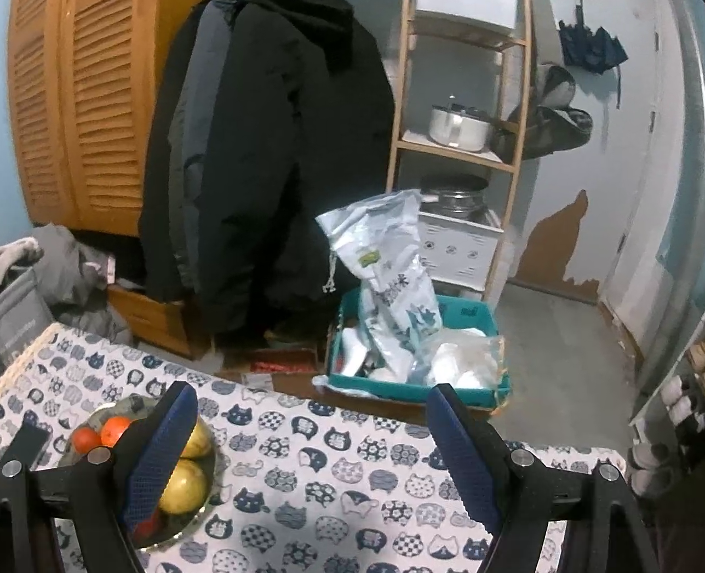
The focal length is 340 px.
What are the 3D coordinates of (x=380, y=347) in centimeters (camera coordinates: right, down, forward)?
(5.5, 11.6, 64.0)

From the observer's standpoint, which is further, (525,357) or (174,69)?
(525,357)

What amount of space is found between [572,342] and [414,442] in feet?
4.162

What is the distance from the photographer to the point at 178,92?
53.3cm

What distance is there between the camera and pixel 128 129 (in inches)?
23.76

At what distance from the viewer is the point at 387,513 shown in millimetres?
366

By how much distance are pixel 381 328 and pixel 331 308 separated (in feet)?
0.458

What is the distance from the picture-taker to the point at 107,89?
550mm

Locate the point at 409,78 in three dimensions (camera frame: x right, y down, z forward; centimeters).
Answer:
(18.7, -62.0, 86.6)

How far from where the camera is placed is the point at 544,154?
2.387 feet

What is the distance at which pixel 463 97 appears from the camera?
865mm

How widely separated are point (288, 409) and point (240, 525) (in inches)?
7.44

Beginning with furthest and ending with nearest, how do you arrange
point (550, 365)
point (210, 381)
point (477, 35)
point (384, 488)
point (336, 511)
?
1. point (550, 365)
2. point (477, 35)
3. point (210, 381)
4. point (384, 488)
5. point (336, 511)

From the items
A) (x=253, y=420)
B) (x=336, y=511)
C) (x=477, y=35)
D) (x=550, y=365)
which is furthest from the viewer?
(x=550, y=365)

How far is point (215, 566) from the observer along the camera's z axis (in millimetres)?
256

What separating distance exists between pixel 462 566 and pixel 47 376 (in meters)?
0.754

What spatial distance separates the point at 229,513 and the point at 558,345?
143.6cm

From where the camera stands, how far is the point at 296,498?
1.174ft

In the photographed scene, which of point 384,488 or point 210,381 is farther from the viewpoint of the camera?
point 210,381

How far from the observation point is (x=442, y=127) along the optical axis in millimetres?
717

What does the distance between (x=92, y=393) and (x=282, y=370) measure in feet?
1.655

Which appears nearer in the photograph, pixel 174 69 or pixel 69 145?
pixel 174 69

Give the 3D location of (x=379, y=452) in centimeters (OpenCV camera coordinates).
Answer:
(4.2, 23.1, 43.3)
